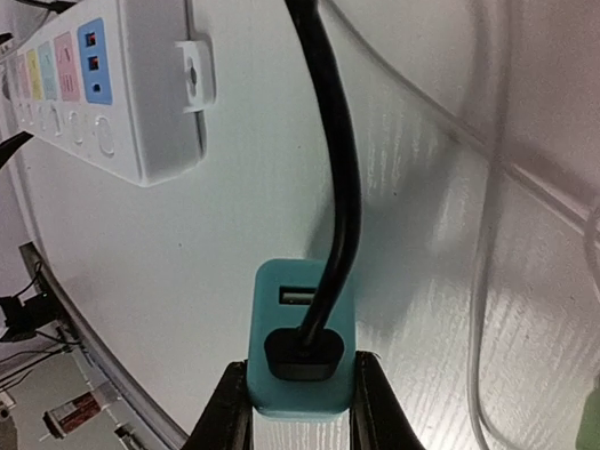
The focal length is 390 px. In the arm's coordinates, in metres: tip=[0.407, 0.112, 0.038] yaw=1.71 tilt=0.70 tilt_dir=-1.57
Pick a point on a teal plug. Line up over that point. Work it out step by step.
Teal plug: at (285, 284)
Where the gripper would land: (377, 301)
Gap right in the picture ≈ -0.013 m
Gap up in the picture ≈ 0.019 m
Picture right, in the arm's axes = (cos(yaw), sin(yaw)) = (cos(1.71), sin(1.71)) = (-0.139, 0.990)
Picture up, in the arm's axes = (-sin(yaw), cos(yaw)) = (-0.990, -0.139)
Move = gap right · picture right + gap up · picture up = -0.013 · (-0.139, 0.990) + 0.019 · (-0.990, -0.139) = (-0.017, -0.016) m
Target = tip + move = (0.407, 0.112) + (-0.017, -0.016) = (0.390, 0.096) m
Distance to move = √((-0.017)² + (-0.016)²) = 0.023 m
Lined up to begin with (within 0.02 m)? 0.023 ≥ 0.02, so no
